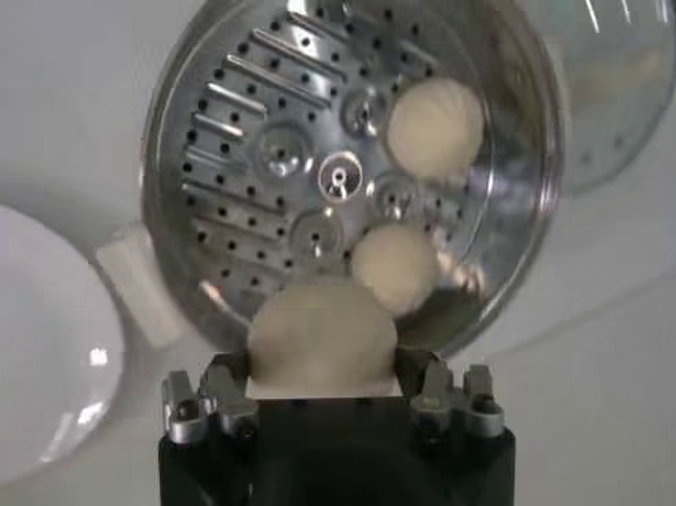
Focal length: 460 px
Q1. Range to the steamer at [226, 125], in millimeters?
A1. 332 millimeters

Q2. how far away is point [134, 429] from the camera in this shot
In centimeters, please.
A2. 52.6 centimeters

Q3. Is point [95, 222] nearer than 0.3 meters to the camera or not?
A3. no

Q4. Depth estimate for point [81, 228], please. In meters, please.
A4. 0.449 meters

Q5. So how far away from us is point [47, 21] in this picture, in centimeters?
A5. 39.5 centimeters

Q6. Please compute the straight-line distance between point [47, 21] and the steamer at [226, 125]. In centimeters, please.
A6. 22.4 centimeters

